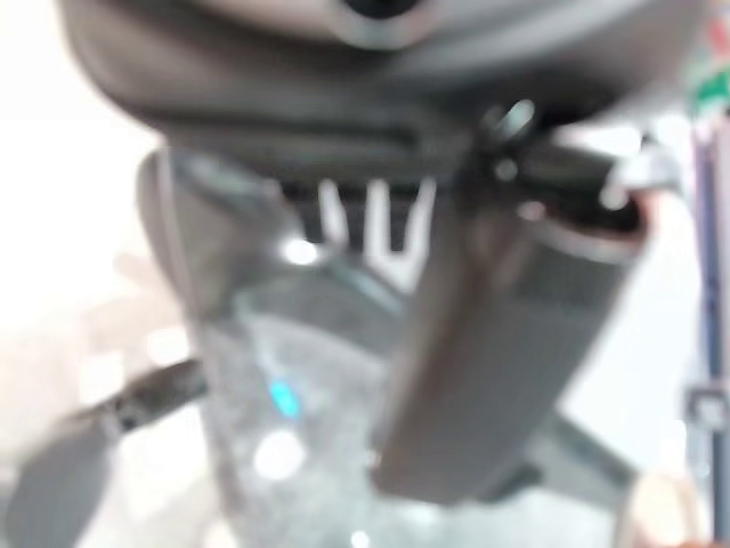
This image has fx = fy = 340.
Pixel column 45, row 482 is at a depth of 16.2 centimeters.
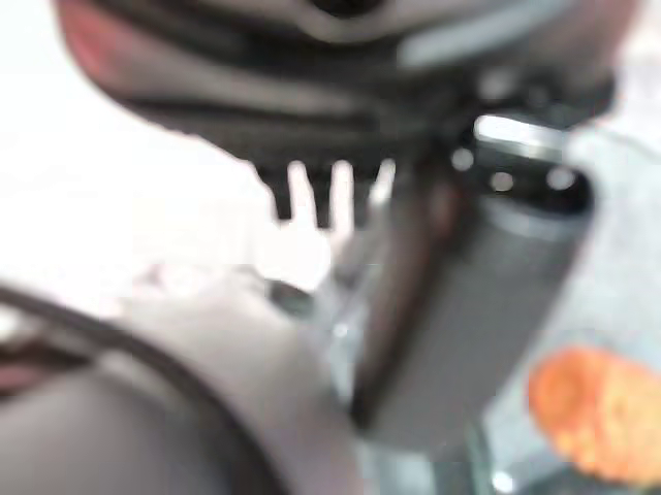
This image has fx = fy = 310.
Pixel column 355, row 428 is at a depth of 8.2 centimeters.
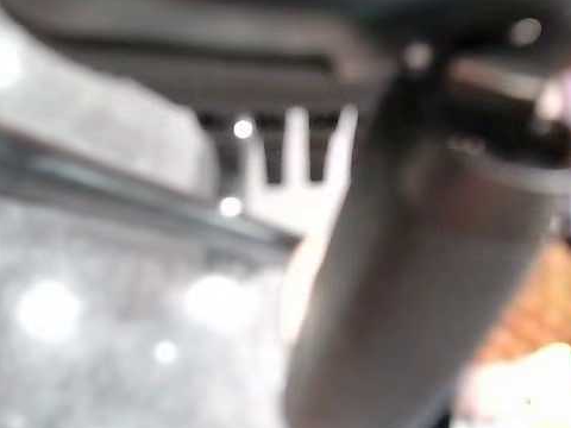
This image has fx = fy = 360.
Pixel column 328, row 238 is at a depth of 8.0 centimeters.
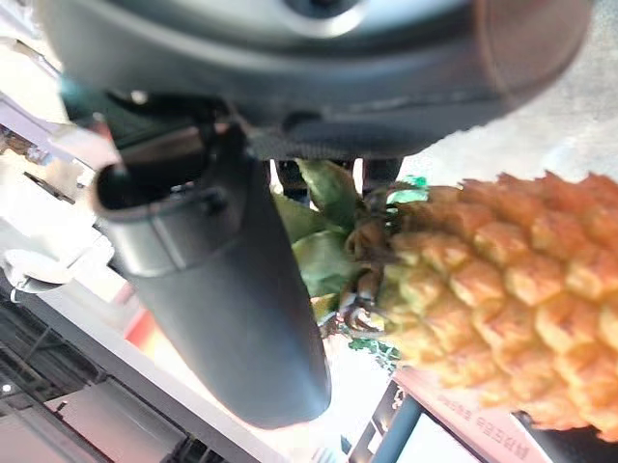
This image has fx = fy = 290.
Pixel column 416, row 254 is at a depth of 11.2 centimeters.
